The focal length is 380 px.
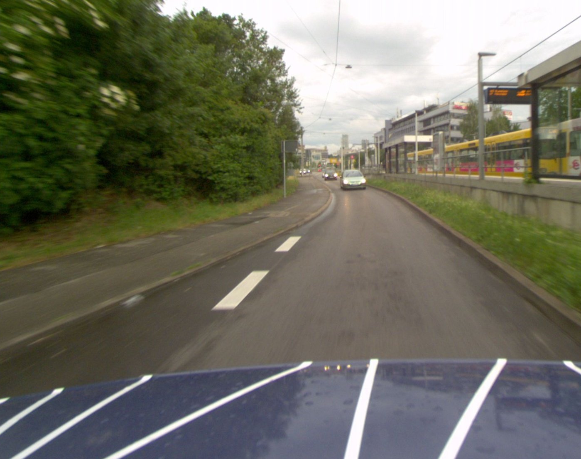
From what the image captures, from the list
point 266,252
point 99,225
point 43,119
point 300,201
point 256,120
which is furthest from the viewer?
point 300,201

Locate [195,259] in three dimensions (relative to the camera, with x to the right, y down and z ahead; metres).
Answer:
(-1.60, 0.50, 7.58)

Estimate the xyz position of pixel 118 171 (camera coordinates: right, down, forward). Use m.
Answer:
(-4.53, -1.68, 11.57)

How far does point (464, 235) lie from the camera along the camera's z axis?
7413mm

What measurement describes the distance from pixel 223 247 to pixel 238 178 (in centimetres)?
629

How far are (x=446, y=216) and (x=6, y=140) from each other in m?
9.04

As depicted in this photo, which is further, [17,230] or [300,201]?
[300,201]

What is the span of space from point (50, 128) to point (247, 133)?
8.03 meters

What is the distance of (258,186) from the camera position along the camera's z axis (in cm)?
1715

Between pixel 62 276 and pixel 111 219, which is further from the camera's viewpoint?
pixel 111 219

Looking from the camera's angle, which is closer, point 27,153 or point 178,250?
point 27,153

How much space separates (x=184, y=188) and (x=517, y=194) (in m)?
10.6

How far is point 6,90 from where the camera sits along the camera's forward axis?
5.99 meters

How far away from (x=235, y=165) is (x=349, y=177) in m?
15.0

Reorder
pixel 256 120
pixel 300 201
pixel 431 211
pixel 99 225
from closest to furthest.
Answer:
pixel 99 225 → pixel 431 211 → pixel 256 120 → pixel 300 201

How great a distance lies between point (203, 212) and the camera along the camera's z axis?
1247 centimetres

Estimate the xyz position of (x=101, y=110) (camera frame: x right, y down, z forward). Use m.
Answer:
(-3.24, -2.16, 7.38)

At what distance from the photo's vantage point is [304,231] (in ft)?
35.4

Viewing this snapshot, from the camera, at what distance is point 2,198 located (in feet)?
22.3

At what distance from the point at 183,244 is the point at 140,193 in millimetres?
3260

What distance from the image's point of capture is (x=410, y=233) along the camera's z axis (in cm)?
914

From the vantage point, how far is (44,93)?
267 inches

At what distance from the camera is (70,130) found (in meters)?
7.09
